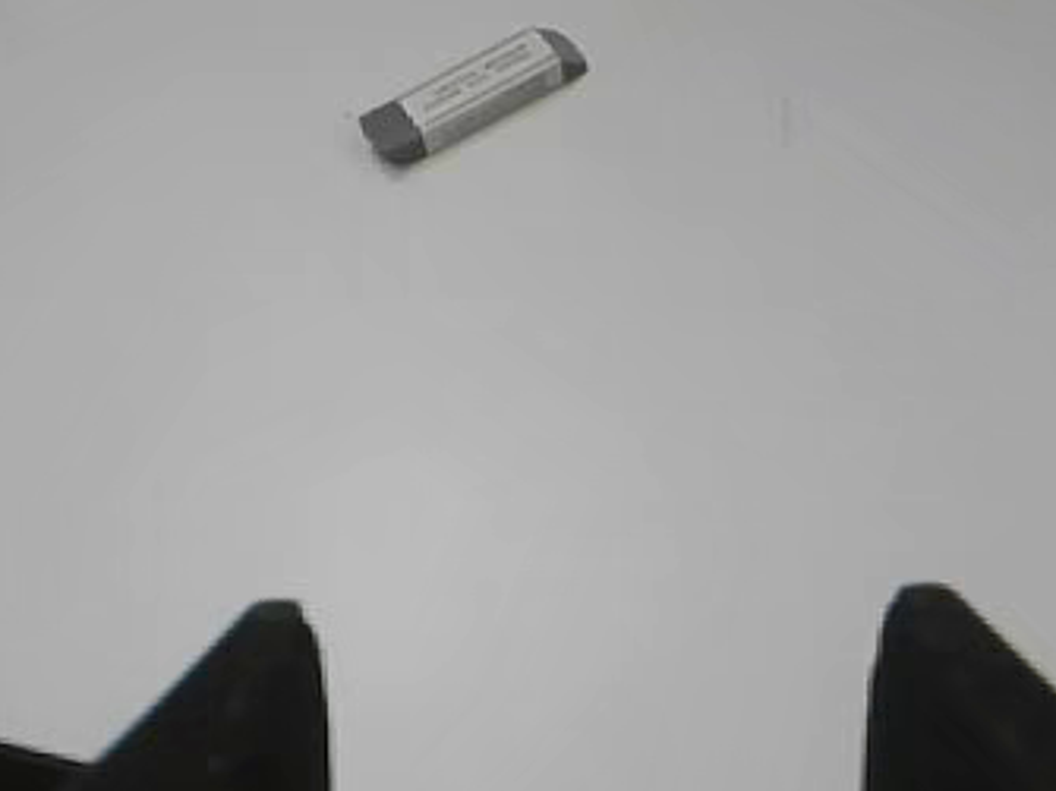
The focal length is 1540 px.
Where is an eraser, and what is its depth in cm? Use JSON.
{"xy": [531, 64], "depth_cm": 41.6}
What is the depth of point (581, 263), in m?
0.40
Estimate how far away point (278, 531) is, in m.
0.36
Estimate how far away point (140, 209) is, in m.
0.41
